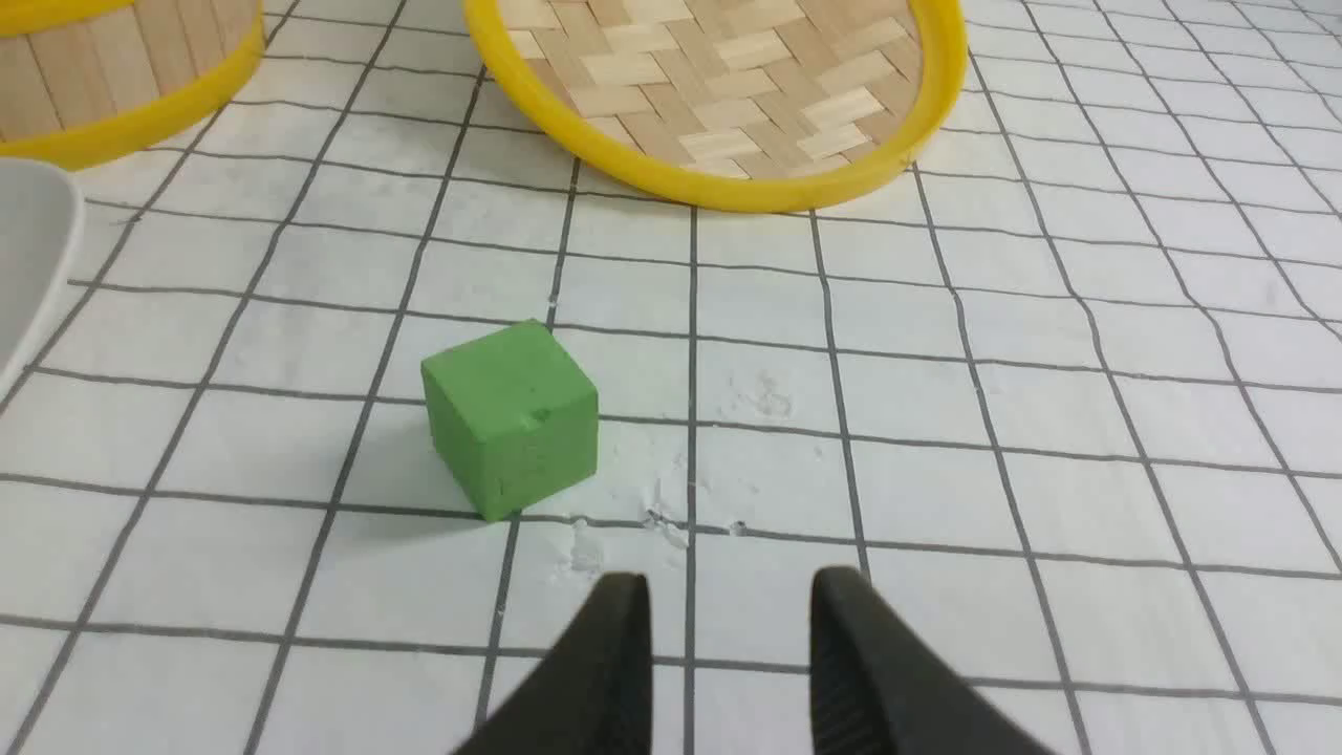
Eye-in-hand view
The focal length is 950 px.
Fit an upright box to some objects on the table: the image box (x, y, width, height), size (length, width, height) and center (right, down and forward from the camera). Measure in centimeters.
1. green cube: [421, 320, 177, 201]; [3.6, 3.3, 3.7]; [-4.3, 1.5, 25.6] cm

